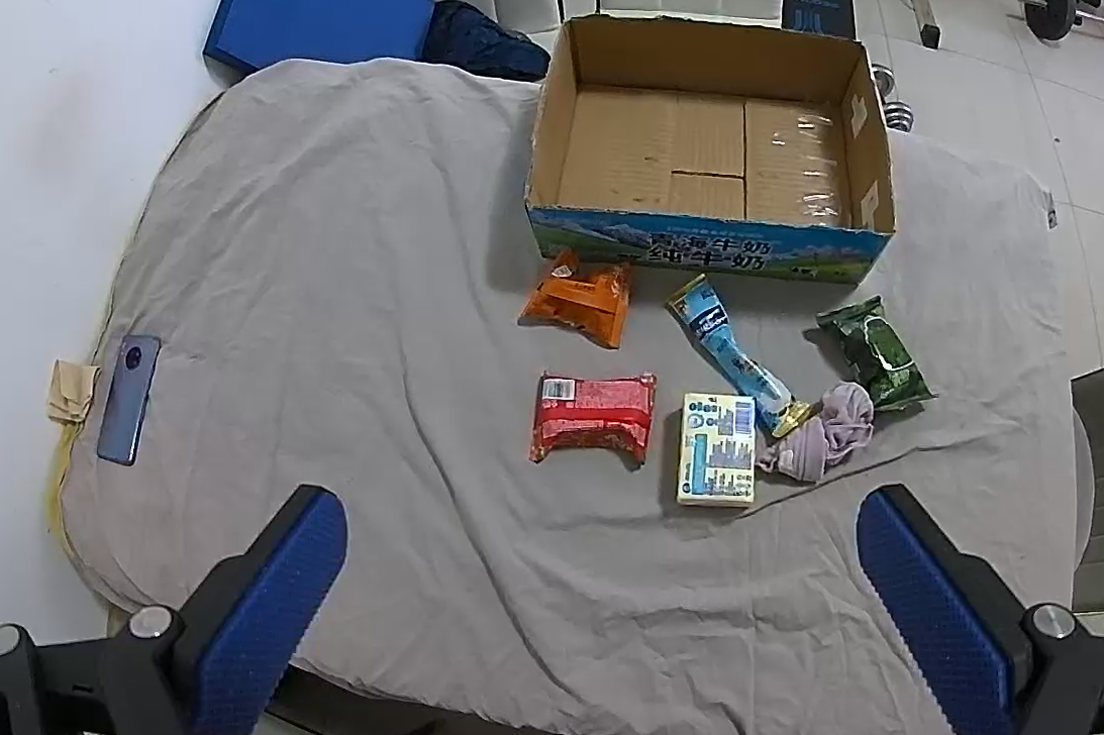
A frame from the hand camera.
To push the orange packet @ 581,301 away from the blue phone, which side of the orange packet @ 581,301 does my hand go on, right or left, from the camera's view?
Left

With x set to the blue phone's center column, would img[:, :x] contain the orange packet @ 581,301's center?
No

